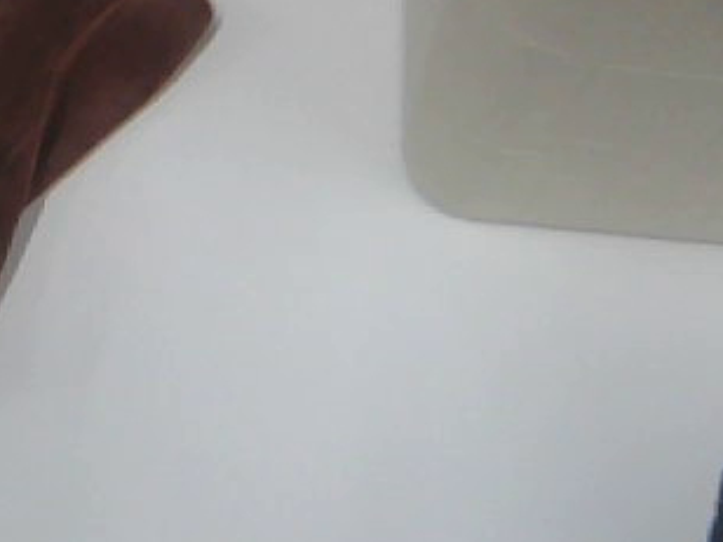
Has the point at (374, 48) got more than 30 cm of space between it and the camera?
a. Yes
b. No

a

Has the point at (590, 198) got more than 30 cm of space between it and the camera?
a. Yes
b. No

a

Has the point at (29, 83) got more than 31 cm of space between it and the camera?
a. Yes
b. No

a

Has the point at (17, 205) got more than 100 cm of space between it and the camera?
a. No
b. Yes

a

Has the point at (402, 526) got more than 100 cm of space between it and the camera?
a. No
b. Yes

a

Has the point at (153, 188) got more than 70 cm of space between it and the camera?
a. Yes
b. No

b

